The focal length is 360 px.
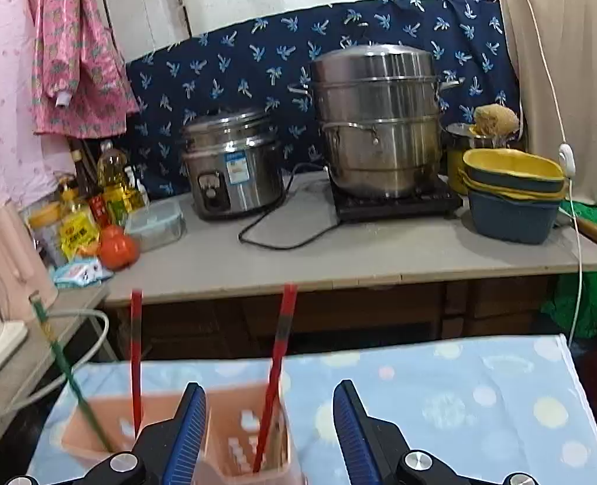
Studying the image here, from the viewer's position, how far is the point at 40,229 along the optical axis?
77.9 centimetres

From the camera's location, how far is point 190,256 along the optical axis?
2.503 ft

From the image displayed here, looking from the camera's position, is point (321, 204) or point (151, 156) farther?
point (151, 156)

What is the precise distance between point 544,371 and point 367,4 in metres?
0.990

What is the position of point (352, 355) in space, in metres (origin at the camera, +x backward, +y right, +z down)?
(-0.463, 0.074, 0.147)

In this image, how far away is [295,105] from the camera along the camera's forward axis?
3.430ft

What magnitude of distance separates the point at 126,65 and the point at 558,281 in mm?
1354

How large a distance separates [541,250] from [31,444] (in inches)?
41.37

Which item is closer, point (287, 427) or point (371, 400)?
point (287, 427)

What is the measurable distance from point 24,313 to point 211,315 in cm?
41.9

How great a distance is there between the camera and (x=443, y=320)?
77.0 cm

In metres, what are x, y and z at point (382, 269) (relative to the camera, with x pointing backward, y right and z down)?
(-0.604, 0.142, 0.042)

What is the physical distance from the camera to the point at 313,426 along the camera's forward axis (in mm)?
367

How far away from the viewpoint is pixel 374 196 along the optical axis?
0.771 m

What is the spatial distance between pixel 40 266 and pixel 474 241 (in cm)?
87.3

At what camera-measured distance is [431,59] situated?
2.157 ft

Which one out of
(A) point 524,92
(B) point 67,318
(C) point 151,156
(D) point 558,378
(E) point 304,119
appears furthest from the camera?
(C) point 151,156

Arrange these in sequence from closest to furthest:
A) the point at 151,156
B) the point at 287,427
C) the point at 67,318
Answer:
the point at 287,427, the point at 67,318, the point at 151,156

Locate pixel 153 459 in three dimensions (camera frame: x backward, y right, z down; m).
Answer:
(-0.070, -0.034, 0.051)

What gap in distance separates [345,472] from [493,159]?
699 mm

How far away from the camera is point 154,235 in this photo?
32.08 inches

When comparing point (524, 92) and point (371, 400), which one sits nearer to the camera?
point (371, 400)

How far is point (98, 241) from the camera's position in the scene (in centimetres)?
83.9
